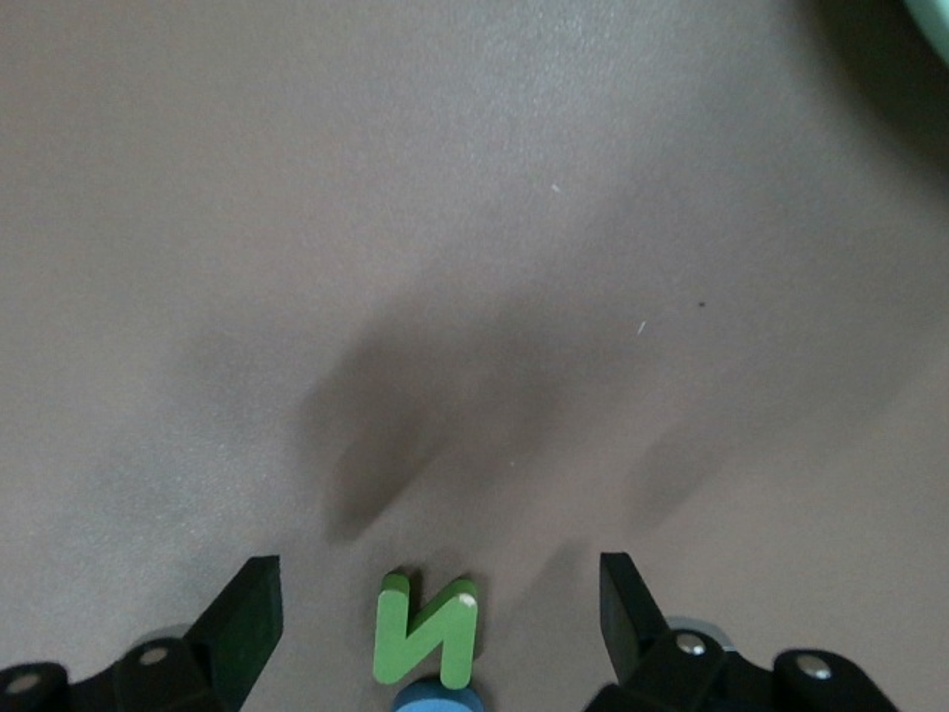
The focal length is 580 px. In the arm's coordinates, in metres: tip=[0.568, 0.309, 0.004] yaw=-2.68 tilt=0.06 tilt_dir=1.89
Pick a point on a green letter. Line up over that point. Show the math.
Green letter: at (447, 622)
Going straight down, the gripper lands at: (442, 550)
Offset right in the picture ~ 0.002 m
Offset up in the picture ~ -0.021 m
Picture right, in the arm's axes = (cos(yaw), sin(yaw)) = (cos(-2.68), sin(-2.68)) = (-0.895, -0.445)
Picture up, in the arm's axes = (-sin(yaw), cos(yaw)) = (0.445, -0.895)
Move = offset right * picture right + offset up * picture up = 0.002 * (-0.895, -0.445) + (-0.021) * (0.445, -0.895) = (-0.011, 0.018) m
Goal = tip + move = (0.568, 0.309) + (-0.011, 0.018) = (0.557, 0.327) m
Distance to move = sqrt((-0.011)**2 + 0.018**2) = 0.021 m
Lined up to begin with (within 0.02 m)? 0.021 >= 0.02, so no
